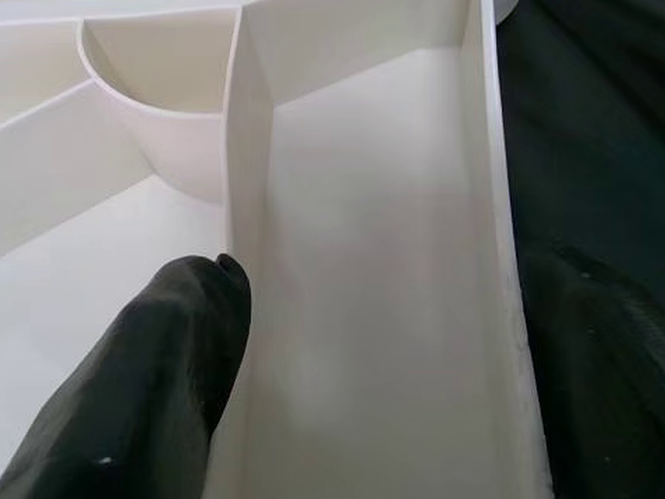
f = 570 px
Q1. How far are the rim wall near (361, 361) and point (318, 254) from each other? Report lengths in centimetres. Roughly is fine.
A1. 3

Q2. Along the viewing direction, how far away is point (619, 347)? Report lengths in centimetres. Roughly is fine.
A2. 7

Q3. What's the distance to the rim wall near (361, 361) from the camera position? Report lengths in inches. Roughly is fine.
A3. 5

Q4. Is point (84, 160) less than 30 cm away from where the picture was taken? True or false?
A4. true

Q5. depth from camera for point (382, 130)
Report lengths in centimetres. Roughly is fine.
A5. 16

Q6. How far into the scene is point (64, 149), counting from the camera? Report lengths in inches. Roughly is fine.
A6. 6

